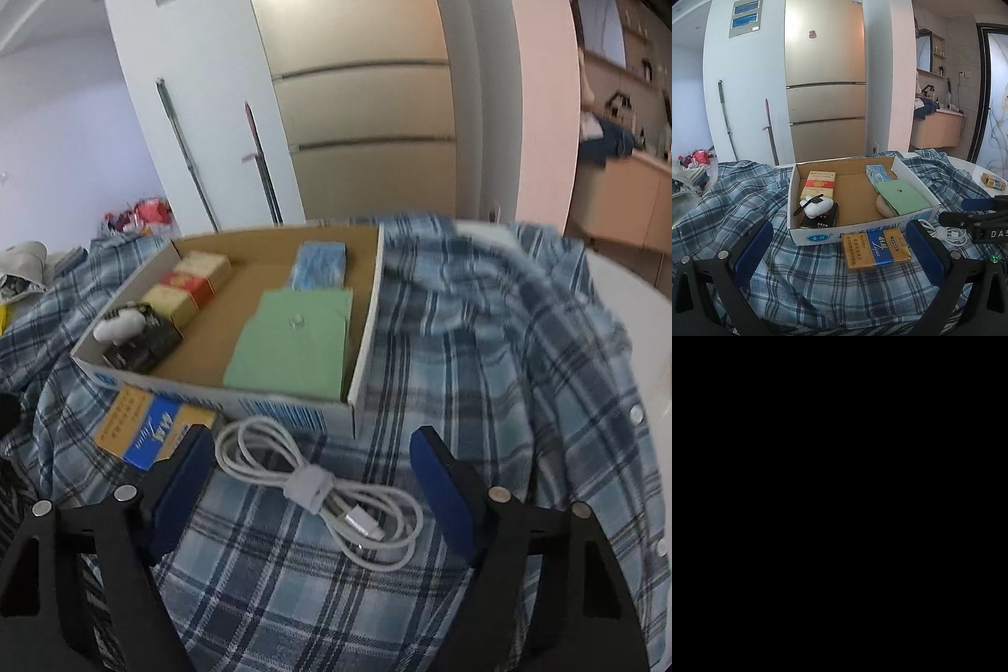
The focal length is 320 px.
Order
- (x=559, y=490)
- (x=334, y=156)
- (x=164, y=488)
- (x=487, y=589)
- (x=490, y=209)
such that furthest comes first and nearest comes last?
1. (x=490, y=209)
2. (x=334, y=156)
3. (x=559, y=490)
4. (x=164, y=488)
5. (x=487, y=589)

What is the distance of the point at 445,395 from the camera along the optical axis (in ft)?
0.620

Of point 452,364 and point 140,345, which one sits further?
point 140,345

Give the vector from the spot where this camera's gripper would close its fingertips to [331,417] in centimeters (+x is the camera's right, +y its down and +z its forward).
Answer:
(0.8, 0.1, 3.2)

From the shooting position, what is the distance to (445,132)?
0.760 m

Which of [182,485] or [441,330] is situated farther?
[441,330]

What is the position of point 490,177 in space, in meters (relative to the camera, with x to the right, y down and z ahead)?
(0.699, -0.700, 1.164)

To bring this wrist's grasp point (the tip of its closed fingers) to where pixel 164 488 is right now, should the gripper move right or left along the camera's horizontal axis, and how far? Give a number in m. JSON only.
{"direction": "left", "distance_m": 0.034}

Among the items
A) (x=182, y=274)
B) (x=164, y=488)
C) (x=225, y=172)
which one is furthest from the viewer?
(x=225, y=172)

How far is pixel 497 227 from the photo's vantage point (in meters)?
0.343

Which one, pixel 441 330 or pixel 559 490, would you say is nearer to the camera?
pixel 559 490

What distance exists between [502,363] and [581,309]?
8.0cm

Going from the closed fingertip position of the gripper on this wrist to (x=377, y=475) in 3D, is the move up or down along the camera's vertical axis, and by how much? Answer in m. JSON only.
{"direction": "down", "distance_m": 0.035}

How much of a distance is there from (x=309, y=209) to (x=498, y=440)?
1.008 metres

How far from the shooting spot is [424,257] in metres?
0.287

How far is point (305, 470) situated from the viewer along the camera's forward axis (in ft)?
0.482

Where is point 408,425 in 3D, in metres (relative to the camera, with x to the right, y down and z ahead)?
(0.043, 0.052, 0.179)

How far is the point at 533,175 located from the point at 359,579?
1.210 m

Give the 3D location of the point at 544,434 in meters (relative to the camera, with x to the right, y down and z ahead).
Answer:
(0.118, 0.053, 0.144)

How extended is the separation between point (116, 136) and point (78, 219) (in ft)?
3.093

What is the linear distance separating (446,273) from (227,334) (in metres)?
0.193

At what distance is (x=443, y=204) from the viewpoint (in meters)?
0.935

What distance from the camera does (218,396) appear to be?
170 millimetres

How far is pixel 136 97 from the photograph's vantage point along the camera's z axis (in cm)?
106.6

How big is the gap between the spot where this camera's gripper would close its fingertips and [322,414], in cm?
3.3

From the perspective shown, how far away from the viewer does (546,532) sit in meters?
0.056

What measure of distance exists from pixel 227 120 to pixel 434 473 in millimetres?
1654
